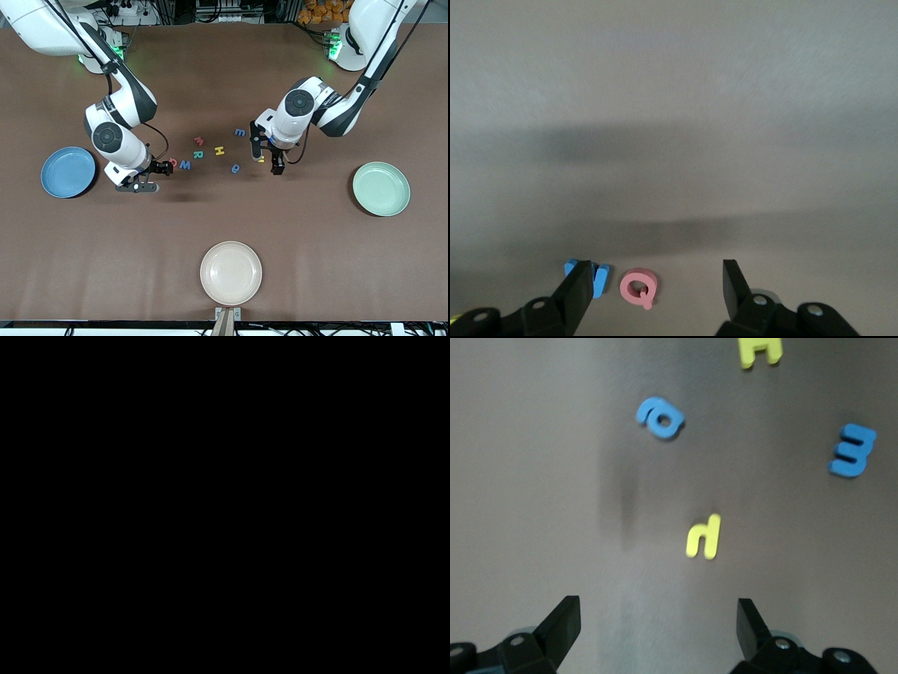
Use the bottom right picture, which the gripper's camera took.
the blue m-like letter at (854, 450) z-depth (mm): 201
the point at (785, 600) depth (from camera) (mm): 217
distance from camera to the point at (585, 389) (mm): 210
